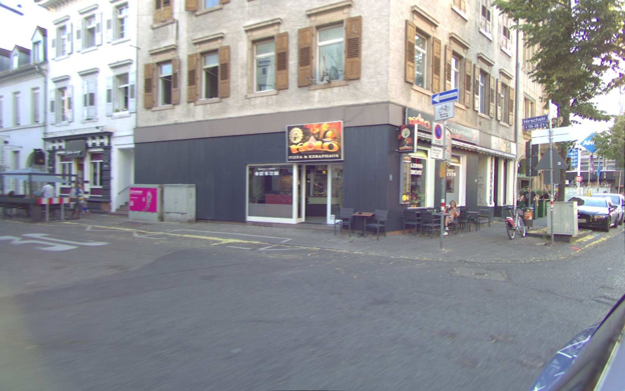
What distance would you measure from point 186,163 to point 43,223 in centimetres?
617

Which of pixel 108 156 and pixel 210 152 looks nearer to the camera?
pixel 210 152

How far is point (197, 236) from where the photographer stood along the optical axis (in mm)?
10668

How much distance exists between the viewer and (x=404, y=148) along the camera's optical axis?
10.5m

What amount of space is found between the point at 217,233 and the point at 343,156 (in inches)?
200

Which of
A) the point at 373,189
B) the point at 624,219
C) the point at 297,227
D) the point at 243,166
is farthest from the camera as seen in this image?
the point at 624,219

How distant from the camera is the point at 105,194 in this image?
684 inches

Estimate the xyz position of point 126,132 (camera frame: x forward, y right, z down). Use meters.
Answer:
(16.66, -9.35, -2.93)

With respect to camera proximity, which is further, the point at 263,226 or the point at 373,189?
the point at 263,226

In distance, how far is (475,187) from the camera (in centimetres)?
1488

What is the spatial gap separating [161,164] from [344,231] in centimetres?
939

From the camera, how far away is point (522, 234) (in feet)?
37.3

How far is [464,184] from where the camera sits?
47.8ft

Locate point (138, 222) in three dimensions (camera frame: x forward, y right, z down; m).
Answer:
(14.02, -7.38, 1.30)

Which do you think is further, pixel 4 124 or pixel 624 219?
pixel 4 124

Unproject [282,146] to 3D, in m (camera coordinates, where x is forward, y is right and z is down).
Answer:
(12.31, -0.99, -1.65)

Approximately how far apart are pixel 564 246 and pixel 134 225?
48.8 feet

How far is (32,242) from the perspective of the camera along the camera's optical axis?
891cm

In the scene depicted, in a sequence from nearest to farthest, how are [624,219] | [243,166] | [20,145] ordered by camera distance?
[243,166] < [624,219] < [20,145]

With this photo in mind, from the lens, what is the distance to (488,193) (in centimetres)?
1629

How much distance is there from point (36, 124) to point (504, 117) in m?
28.4

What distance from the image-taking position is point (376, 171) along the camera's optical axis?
1077 cm

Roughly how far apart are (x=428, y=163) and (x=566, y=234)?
4.89 metres
